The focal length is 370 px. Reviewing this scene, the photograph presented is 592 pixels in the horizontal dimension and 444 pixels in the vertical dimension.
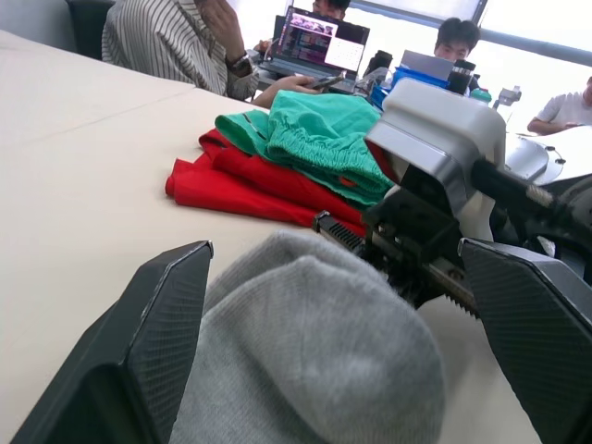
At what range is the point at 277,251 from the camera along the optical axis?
115 millimetres

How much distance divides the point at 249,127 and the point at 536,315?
1.026ft

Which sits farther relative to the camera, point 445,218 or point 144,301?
point 445,218

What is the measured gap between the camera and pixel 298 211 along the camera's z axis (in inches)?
11.75

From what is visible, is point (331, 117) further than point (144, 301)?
Yes

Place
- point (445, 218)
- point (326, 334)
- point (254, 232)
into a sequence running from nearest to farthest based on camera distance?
1. point (326, 334)
2. point (445, 218)
3. point (254, 232)

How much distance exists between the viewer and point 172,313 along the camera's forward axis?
0.07 meters

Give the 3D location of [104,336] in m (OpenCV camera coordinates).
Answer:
(-0.031, 0.019, 0.058)

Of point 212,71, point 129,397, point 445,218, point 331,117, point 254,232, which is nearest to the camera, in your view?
point 129,397

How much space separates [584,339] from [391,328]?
0.05 m

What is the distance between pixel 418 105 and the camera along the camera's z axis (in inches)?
5.60

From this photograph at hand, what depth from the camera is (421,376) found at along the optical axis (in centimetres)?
9.6

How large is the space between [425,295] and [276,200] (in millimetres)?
166

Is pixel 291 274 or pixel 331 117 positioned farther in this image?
pixel 331 117

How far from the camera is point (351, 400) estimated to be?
93 millimetres

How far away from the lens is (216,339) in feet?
0.37

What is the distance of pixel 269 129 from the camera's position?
0.34 metres

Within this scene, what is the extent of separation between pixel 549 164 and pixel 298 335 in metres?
0.18

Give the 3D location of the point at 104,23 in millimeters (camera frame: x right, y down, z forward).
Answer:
(-440, -458, 833)

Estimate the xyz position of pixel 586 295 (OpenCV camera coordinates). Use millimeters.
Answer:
(52, 13, 64)

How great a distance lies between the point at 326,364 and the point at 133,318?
0.06 metres

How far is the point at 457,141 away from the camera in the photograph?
0.13m

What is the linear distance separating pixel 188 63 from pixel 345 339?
0.87 meters
